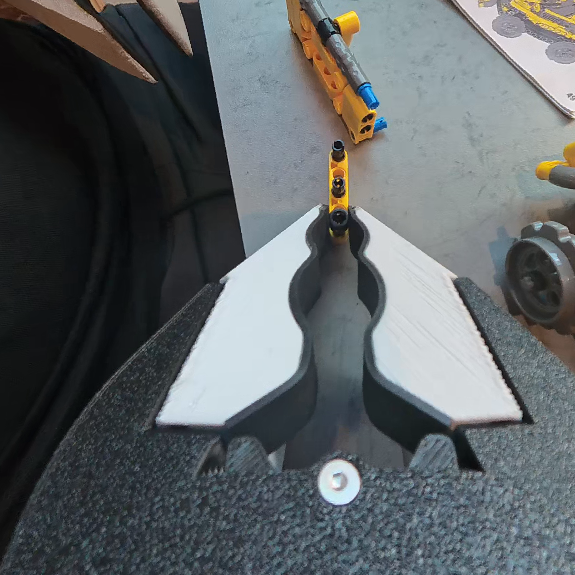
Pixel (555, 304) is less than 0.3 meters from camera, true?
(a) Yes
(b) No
a
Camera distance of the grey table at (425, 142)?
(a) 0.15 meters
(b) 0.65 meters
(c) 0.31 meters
a
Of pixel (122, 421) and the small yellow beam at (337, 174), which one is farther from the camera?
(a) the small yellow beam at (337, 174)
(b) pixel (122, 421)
a
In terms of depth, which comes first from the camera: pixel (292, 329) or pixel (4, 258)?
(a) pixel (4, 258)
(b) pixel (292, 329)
b
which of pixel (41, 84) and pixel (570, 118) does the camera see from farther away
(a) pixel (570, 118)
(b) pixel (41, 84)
b
